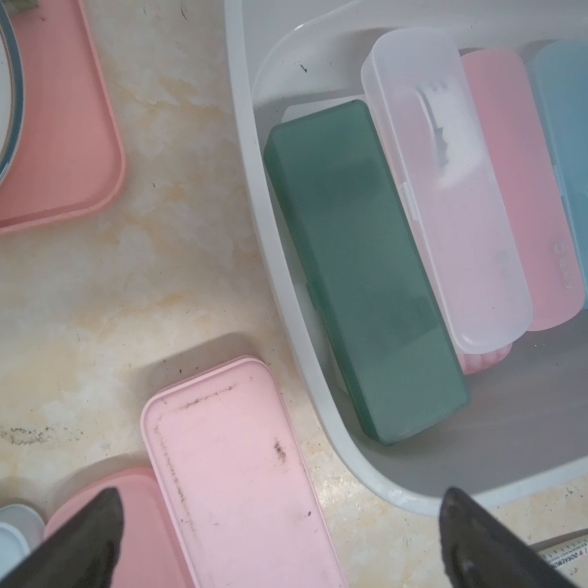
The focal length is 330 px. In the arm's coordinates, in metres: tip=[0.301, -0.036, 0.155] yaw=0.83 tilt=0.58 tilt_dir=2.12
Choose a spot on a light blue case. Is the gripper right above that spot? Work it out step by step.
Light blue case: pixel (569, 76)
Going straight down, the gripper lands at: (238, 409)
Gap right in the image ≈ 0.258 m
Gap up in the image ≈ 0.235 m
Image right, in the arm's axes = (cos(yaw), sin(yaw)) = (cos(0.83), sin(0.83)) = (0.675, 0.738)
Image up, in the arm's axes = (-sin(yaw), cos(yaw)) = (-0.738, 0.675)
Move = gap right * image right + gap up * image up = 0.258 * (0.675, 0.738) + 0.235 * (-0.738, 0.675) = (0.001, 0.349) m
Goal = tip + move = (0.301, -0.036) + (0.001, 0.349) = (0.302, 0.313) m
Length of the move = sqrt(0.001^2 + 0.349^2) = 0.349 m
Lined up (within 0.02 m)? 0.349 >= 0.02, so no
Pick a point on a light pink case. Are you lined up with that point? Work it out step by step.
Light pink case: pixel (497, 76)
Going straight down, the gripper lands at: (238, 409)
Gap right in the image ≈ 0.195 m
Gap up in the image ≈ 0.228 m
Image right, in the arm's axes = (cos(yaw), sin(yaw)) = (cos(0.83), sin(0.83)) = (0.675, 0.738)
Image up, in the arm's axes = (-sin(yaw), cos(yaw)) = (-0.738, 0.675)
Move = gap right * image right + gap up * image up = 0.195 * (0.675, 0.738) + 0.228 * (-0.738, 0.675) = (-0.037, 0.298) m
Goal = tip + move = (0.301, -0.036) + (-0.037, 0.298) = (0.264, 0.262) m
Length of the move = sqrt((-0.037)^2 + 0.298^2) = 0.300 m
Lined up (within 0.02 m)? 0.300 >= 0.02, so no
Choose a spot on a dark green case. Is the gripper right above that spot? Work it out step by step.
Dark green case: pixel (324, 156)
Going straight down, the gripper lands at: (238, 409)
Gap right in the image ≈ 0.050 m
Gap up in the image ≈ 0.147 m
Image right, in the arm's axes = (cos(yaw), sin(yaw)) = (cos(0.83), sin(0.83)) = (0.675, 0.738)
Image up, in the arm's axes = (-sin(yaw), cos(yaw)) = (-0.738, 0.675)
Move = gap right * image right + gap up * image up = 0.050 * (0.675, 0.738) + 0.147 * (-0.738, 0.675) = (-0.075, 0.136) m
Goal = tip + move = (0.301, -0.036) + (-0.075, 0.136) = (0.226, 0.100) m
Length of the move = sqrt((-0.075)^2 + 0.136^2) = 0.155 m
Lined up (within 0.02 m)? 0.155 >= 0.02, so no
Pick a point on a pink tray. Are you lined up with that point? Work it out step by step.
Pink tray: pixel (65, 176)
Going straight down, the gripper lands at: (238, 409)
Gap right in the image ≈ -0.117 m
Gap up in the image ≈ 0.147 m
Image right, in the arm's axes = (cos(yaw), sin(yaw)) = (cos(0.83), sin(0.83)) = (0.675, 0.738)
Image up, in the arm's axes = (-sin(yaw), cos(yaw)) = (-0.738, 0.675)
Move = gap right * image right + gap up * image up = -0.117 * (0.675, 0.738) + 0.147 * (-0.738, 0.675) = (-0.187, 0.013) m
Goal = tip + move = (0.301, -0.036) + (-0.187, 0.013) = (0.114, -0.023) m
Length of the move = sqrt((-0.187)^2 + 0.013^2) = 0.187 m
Lined up (within 0.02 m)? 0.187 >= 0.02, so no
